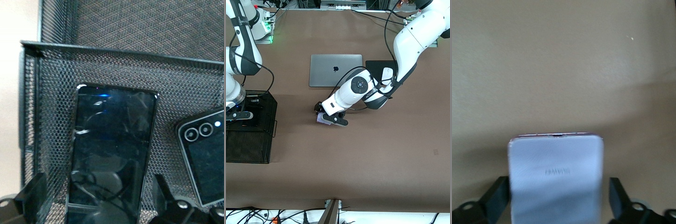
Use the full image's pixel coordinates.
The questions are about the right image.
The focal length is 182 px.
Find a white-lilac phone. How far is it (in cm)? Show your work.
Position in the image: (554, 173)
Opposite edges: (509, 178), (602, 178)
Size in pixels = 602 - 509 = 93 px
Actual size ≈ 7.3 cm
Depth = focal length · actual size / size in pixels = 182 · 7.3 / 93 = 14.3 cm
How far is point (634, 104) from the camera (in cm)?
25.7
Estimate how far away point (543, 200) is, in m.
0.14
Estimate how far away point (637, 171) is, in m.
0.26
